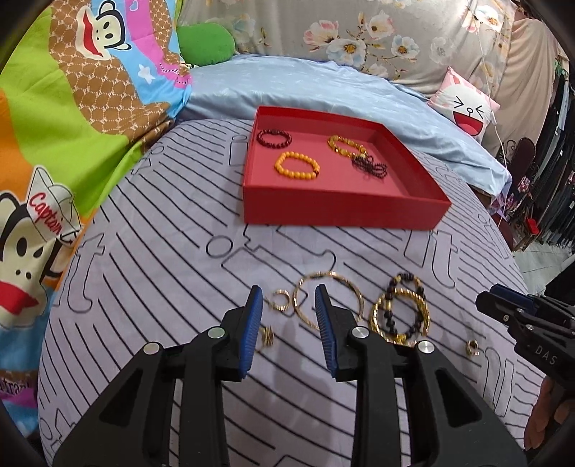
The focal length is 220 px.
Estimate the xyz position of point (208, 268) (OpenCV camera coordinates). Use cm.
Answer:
(-6.9, 3.1, 18.4)

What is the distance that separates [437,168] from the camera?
38.9 centimetres

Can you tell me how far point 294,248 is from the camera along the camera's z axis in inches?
8.28

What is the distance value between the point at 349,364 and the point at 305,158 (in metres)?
0.29

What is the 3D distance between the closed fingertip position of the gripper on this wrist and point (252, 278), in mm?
62

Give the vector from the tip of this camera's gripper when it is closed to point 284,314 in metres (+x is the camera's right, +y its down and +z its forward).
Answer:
(-0.002, 0.030, 0.037)

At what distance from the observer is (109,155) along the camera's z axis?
0.794 ft

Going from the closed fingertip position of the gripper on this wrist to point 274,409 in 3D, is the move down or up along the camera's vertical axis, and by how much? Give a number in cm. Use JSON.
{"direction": "down", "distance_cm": 8.7}

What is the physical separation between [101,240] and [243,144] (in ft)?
0.82

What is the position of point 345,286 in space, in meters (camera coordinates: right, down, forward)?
(0.051, 0.048, 0.189)

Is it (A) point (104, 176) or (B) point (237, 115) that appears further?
(B) point (237, 115)

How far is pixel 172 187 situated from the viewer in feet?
0.81

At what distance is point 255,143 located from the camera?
0.33 m

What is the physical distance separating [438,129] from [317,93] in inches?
16.63

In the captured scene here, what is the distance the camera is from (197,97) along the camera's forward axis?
1.387 ft

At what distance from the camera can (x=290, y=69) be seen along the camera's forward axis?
0.75 m

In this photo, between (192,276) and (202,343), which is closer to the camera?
(202,343)

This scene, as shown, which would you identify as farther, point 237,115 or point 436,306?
point 237,115

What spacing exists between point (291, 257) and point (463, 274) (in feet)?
0.73

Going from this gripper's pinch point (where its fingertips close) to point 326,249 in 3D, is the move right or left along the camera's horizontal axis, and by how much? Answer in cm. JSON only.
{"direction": "right", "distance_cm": 3.8}

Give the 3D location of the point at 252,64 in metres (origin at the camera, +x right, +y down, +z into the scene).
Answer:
(-0.155, -0.743, 0.756)

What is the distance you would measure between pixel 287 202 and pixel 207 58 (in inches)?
39.86

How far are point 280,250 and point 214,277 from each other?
0.07 m

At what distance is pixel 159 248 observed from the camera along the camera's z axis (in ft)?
0.62

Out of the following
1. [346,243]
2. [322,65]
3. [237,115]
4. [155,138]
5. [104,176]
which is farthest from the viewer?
[322,65]

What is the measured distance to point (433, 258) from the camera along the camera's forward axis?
221 millimetres

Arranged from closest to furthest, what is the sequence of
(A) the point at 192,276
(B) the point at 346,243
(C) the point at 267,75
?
1. (A) the point at 192,276
2. (B) the point at 346,243
3. (C) the point at 267,75
